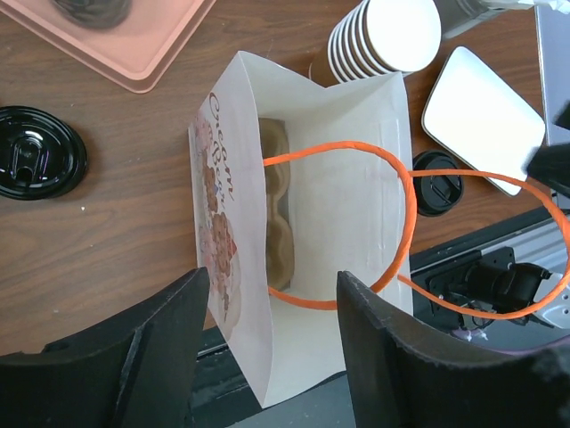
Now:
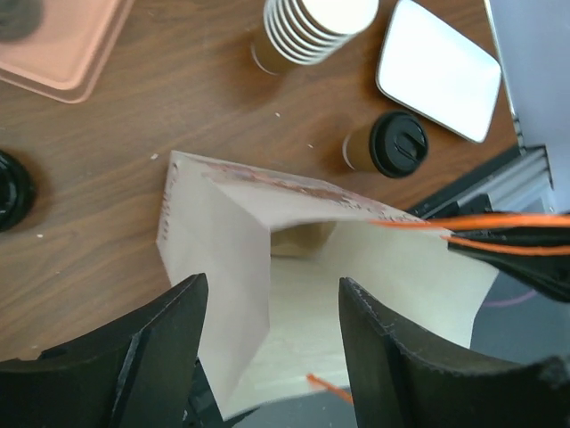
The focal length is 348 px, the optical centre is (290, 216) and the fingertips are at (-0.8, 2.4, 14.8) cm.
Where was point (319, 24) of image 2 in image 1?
[379, 57]
